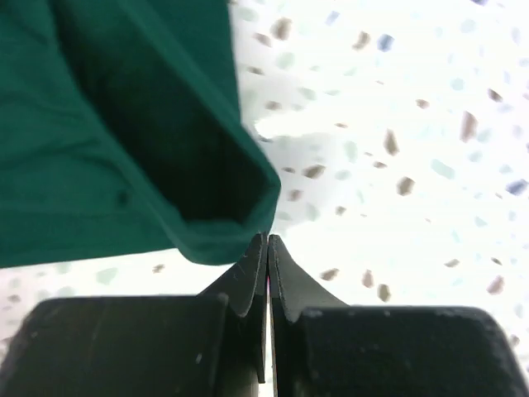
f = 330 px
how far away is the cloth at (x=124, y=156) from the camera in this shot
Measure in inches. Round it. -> 12
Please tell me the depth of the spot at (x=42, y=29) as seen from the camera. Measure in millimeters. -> 276
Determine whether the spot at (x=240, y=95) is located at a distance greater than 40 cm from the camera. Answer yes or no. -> no
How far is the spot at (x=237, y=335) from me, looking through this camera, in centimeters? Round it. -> 5
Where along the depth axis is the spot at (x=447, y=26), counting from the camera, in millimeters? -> 293
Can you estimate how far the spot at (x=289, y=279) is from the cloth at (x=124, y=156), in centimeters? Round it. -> 26
